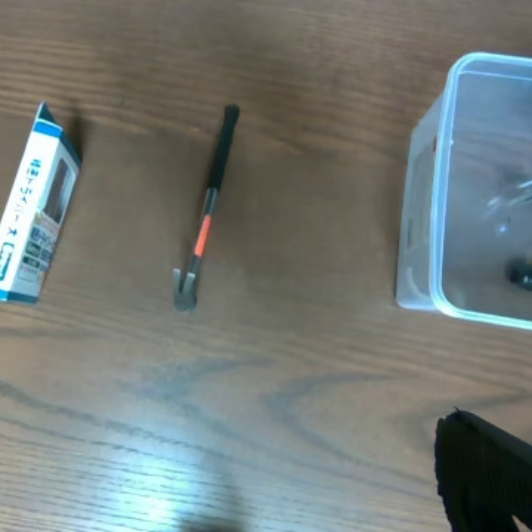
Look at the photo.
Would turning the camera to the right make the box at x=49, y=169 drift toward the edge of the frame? Yes
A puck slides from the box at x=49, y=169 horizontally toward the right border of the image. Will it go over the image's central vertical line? Yes
